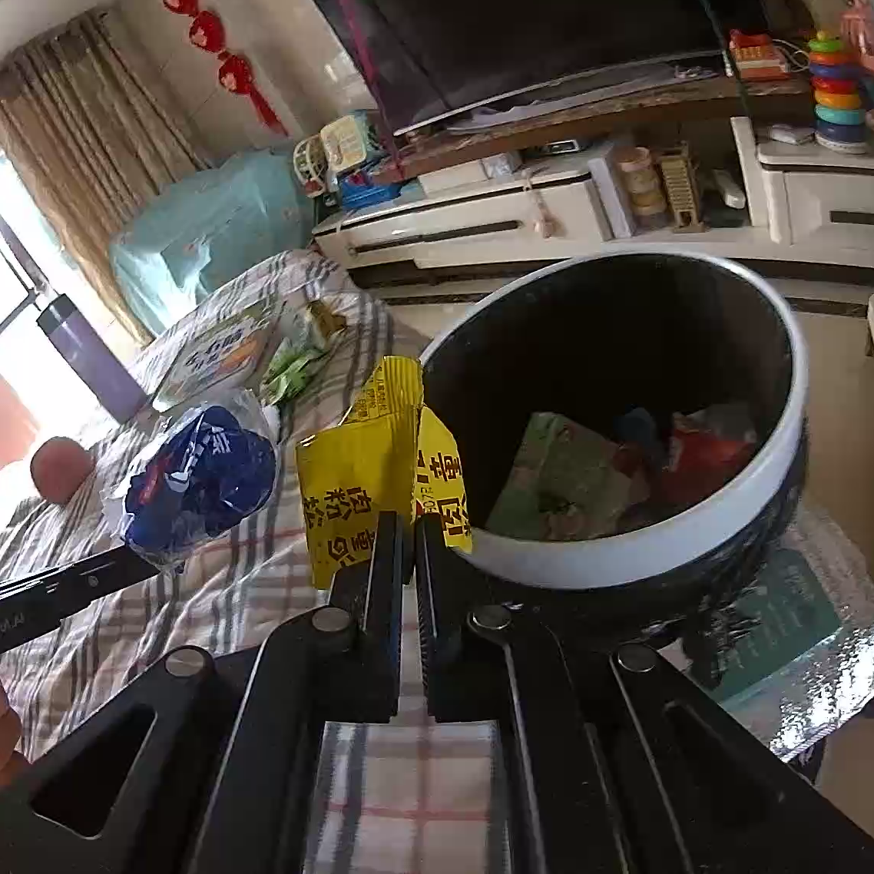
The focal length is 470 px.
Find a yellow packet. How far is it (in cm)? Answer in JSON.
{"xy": [389, 456], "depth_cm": 13.0}
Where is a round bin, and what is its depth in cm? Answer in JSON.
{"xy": [607, 335], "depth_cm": 27.8}
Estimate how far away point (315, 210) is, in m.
1.759
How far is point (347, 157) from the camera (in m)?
1.488
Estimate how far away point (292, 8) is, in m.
1.332
